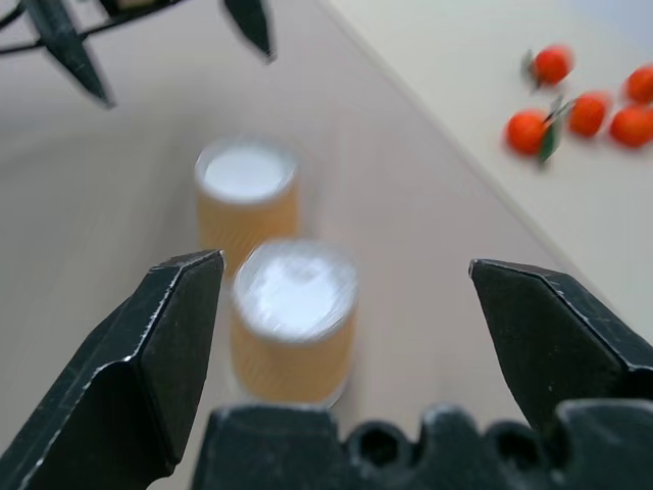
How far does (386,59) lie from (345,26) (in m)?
0.098

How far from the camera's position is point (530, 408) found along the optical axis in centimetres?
7.7

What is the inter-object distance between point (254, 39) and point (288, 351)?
0.482 feet

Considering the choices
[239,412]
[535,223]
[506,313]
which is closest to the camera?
[239,412]

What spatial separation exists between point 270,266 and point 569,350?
133 millimetres

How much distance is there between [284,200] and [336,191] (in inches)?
4.91

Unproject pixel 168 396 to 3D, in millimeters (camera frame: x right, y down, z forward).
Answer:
(-25, 24, 65)

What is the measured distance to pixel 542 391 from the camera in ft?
0.241

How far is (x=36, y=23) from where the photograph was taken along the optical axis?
0.150 metres

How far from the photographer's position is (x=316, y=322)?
16.7 centimetres

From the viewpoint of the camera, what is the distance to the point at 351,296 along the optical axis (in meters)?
0.177

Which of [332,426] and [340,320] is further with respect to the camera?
[340,320]

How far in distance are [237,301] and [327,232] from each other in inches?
5.58

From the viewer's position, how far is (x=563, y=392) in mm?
68

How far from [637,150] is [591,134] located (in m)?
0.057

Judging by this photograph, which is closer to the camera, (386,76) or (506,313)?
(506,313)

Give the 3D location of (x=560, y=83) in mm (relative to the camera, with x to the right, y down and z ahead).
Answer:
(297, -201, 496)

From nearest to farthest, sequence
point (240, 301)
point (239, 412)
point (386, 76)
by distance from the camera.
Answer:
1. point (239, 412)
2. point (240, 301)
3. point (386, 76)

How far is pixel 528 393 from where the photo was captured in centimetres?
7.8

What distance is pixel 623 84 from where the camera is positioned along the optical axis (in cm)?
51.2

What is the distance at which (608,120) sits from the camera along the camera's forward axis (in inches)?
17.67

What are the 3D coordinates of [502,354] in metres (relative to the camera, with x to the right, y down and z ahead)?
(0.040, 0.024, 0.089)
